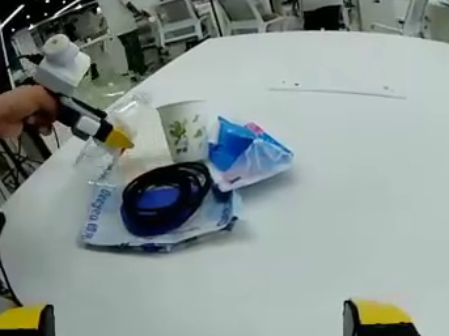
<question>Could you tell me how long the paper cup is in the real world in m?</question>
<answer>0.077 m</answer>
<question>Planning a pinch grasp on the paper cup: how wide is it in m?</question>
<answer>0.055 m</answer>
